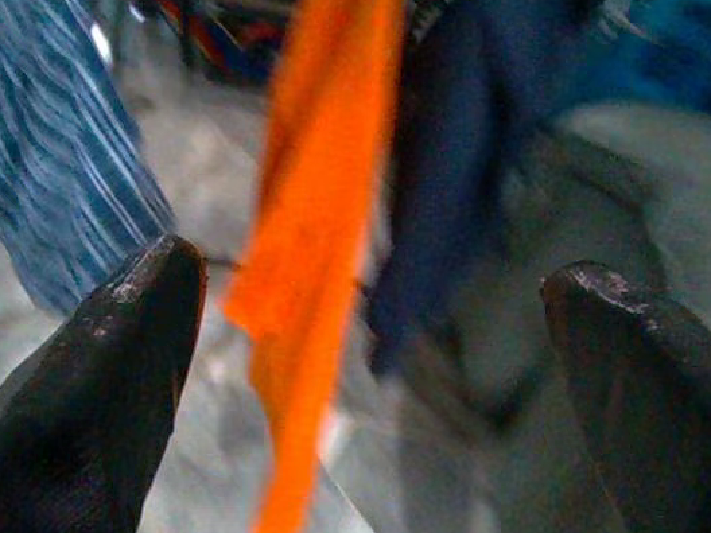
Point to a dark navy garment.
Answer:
(477, 139)

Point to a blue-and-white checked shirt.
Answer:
[61, 166]

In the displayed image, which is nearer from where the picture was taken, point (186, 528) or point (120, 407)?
point (120, 407)

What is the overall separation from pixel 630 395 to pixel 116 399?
0.071 metres

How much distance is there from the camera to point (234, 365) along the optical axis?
91.6cm

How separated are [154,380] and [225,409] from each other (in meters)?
0.826

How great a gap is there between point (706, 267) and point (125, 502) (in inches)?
20.71

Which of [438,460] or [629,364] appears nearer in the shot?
[629,364]

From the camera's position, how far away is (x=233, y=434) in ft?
2.732

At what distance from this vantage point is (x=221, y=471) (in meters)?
0.788

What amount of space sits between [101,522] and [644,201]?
638mm

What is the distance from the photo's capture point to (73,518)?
0.062m

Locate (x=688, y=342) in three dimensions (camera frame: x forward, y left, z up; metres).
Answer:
(0.074, -0.043, -0.010)

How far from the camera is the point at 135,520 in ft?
0.244

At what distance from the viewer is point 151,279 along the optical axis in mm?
80

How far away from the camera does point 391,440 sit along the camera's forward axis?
2.931ft

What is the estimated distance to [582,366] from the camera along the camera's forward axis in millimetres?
95

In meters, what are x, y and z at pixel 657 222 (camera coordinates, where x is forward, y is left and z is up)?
(0.553, -0.298, 0.043)

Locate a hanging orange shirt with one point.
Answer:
(322, 194)

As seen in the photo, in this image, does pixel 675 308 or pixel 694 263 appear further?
pixel 694 263
